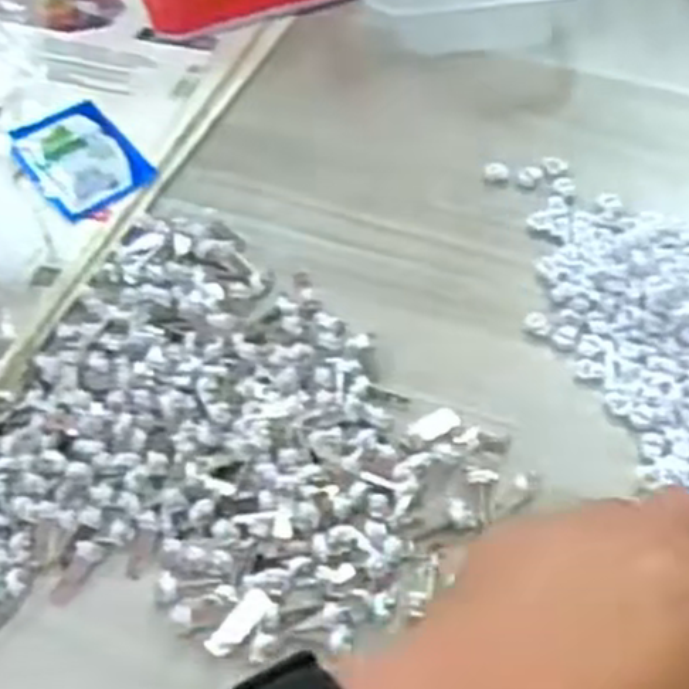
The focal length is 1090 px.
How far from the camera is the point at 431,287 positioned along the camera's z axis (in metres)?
0.448

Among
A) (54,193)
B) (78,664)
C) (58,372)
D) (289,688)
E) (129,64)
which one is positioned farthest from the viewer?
(129,64)

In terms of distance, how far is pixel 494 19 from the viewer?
536mm

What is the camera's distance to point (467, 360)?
425 millimetres

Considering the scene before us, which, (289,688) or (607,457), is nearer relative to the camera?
(289,688)

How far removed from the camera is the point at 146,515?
15.36 inches

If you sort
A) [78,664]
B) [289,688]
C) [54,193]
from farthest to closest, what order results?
[54,193], [78,664], [289,688]

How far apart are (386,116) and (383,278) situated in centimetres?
10.2

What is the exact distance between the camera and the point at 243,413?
41.0 cm

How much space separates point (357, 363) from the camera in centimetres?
42.3

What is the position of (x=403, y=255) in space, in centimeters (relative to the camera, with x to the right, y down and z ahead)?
(2.5, -3.7, 46.1)

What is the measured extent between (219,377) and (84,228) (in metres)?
0.104

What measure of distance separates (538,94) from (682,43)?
87 millimetres

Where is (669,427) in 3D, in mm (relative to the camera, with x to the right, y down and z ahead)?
(119, 30, 394)

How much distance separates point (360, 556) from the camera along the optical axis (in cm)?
37.4

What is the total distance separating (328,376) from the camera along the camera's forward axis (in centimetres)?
41.9

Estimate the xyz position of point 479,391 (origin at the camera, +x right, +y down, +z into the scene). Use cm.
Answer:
(5.2, 1.8, 41.5)

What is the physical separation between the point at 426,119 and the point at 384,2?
3.07 inches

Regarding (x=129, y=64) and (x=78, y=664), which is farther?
(x=129, y=64)

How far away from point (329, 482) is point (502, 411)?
0.235 ft

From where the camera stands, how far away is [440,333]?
0.433 m

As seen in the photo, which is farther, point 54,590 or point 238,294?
point 238,294

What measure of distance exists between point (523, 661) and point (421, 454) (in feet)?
0.440
